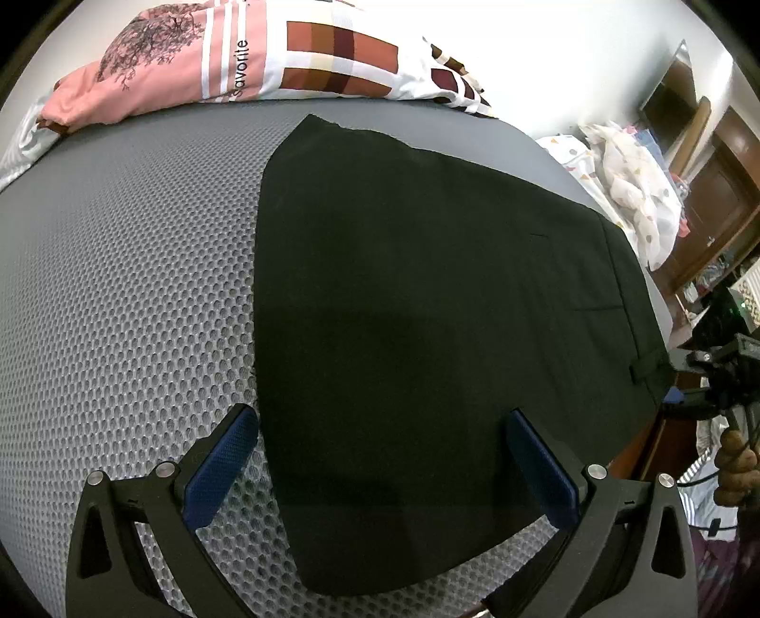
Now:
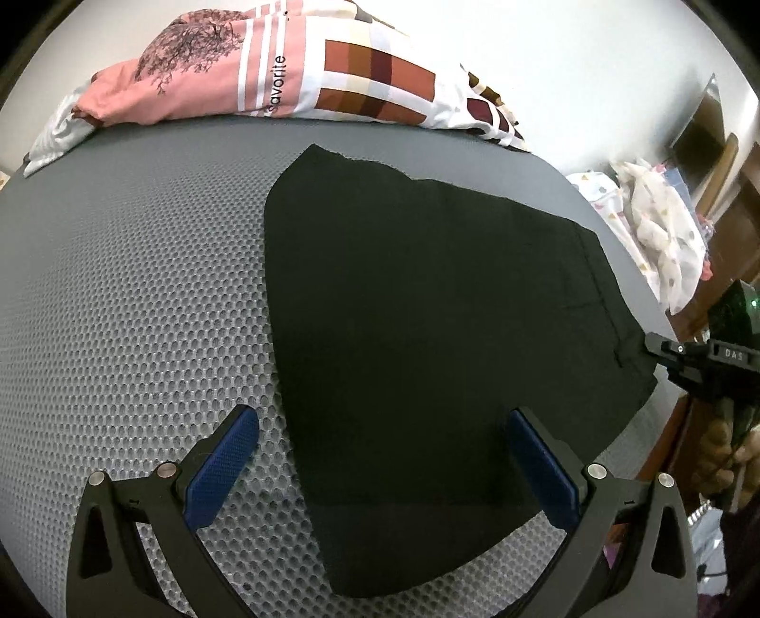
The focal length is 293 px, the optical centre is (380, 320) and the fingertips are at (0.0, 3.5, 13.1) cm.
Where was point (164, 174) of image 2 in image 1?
[135, 169]
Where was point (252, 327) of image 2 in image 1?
[238, 316]
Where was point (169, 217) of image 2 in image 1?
[145, 208]
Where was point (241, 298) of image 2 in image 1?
[224, 287]
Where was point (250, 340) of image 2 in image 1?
[237, 329]
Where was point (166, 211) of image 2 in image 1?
[141, 203]
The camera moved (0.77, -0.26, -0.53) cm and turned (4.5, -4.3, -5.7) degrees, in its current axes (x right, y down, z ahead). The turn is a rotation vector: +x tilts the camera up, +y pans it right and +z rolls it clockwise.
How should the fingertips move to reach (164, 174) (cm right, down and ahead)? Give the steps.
Match in image 1: (135, 169)
Lens distortion: too large to triangulate
Estimated depth ~ 18.8 cm
Right of the camera ~ -19.9 cm
Down from the camera ~ -13.4 cm
Offset = (right, down, depth) - fingertips = (-19.9, -13.4, 18.8) - (0.0, 3.5, 13.1) = (-19.9, -16.9, 5.7) cm
Is that point where the fingertips would close? no
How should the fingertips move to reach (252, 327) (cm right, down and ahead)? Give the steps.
Match in image 1: (238, 316)
Lens distortion: too large to triangulate
Estimated depth ~ 14.3 cm
Right of the camera ~ -6.7 cm
Down from the camera ~ 0.4 cm
Offset = (right, down, depth) - fingertips = (-6.7, 0.4, 14.3) - (0.0, 3.5, 13.1) = (-6.7, -3.1, 1.2) cm
Is that point where the fingertips would close? no
